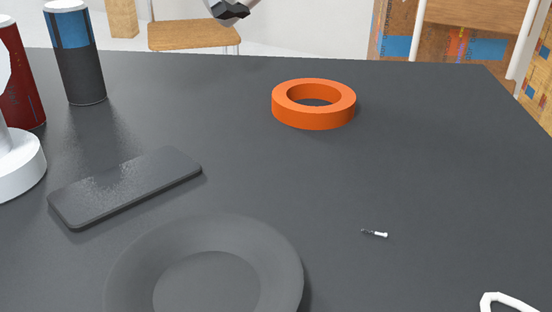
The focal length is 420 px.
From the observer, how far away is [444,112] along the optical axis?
58.9cm

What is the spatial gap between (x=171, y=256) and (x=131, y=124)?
0.848 feet

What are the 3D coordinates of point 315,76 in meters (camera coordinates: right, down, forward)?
(0.065, -0.131, 0.695)

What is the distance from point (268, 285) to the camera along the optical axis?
32.3 cm

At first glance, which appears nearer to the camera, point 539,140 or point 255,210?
point 255,210

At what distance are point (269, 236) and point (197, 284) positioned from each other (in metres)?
0.069

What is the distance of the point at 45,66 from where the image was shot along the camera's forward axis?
0.718 metres

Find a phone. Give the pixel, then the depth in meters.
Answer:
[122, 187], 0.423 meters

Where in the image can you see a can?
(75, 51)

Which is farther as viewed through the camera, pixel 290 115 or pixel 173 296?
pixel 290 115

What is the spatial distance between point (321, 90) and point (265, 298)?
14.48 inches

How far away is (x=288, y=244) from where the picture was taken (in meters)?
0.342

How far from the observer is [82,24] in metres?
0.539

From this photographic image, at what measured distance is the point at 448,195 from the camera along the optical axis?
1.415 ft

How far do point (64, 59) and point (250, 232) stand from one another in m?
0.371

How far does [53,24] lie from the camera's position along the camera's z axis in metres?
0.528

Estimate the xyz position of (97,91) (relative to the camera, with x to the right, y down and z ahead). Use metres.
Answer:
(-0.248, -0.090, 0.589)

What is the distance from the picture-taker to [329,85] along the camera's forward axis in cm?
60.4

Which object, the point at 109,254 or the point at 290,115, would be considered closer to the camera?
the point at 109,254
